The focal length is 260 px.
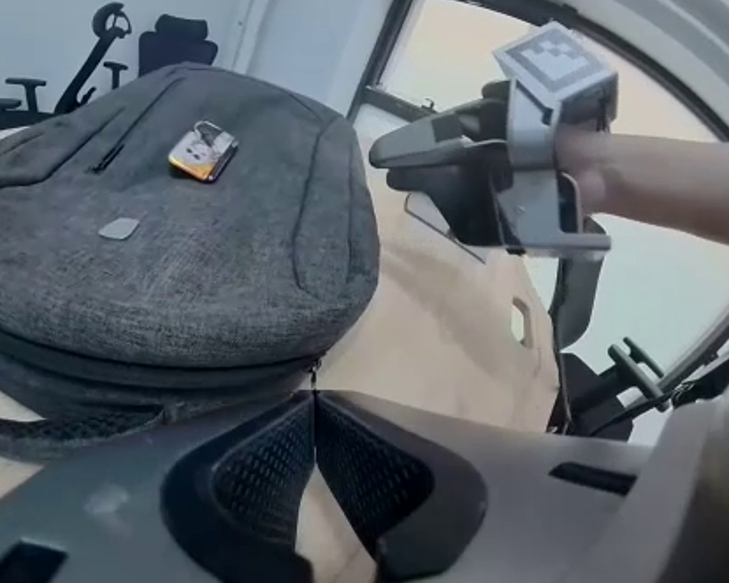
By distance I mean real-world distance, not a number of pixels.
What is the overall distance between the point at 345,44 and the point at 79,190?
1592mm

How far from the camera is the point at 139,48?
80.7cm

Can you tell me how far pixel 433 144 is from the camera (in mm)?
178

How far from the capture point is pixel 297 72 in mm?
1262

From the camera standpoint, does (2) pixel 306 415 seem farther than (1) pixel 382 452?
Yes

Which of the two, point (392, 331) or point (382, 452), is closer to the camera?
point (382, 452)

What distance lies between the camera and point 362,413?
8.8cm

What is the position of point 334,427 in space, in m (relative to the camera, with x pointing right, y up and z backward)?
(-0.009, -0.050, -0.093)

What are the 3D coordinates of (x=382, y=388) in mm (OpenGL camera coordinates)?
(12, -62, -169)

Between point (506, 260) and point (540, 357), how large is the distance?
0.704ft

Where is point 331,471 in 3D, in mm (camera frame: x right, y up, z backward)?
(-10, -72, -96)

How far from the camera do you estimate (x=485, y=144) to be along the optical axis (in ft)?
0.534

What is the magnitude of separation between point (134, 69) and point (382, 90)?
158.8cm

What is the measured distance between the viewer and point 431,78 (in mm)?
1245

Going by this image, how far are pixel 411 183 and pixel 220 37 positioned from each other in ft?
6.670

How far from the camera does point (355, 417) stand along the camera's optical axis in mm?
87

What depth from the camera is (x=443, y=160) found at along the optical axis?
184mm

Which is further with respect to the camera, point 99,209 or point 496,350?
point 496,350

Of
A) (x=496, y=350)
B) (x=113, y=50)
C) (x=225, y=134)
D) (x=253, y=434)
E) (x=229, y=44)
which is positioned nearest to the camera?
(x=253, y=434)

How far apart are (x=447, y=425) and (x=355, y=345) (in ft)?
0.359

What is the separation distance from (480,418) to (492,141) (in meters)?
0.191

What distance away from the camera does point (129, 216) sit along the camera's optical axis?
4.50 inches

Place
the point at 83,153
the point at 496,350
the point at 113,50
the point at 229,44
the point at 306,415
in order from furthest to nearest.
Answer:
the point at 229,44 → the point at 113,50 → the point at 496,350 → the point at 83,153 → the point at 306,415
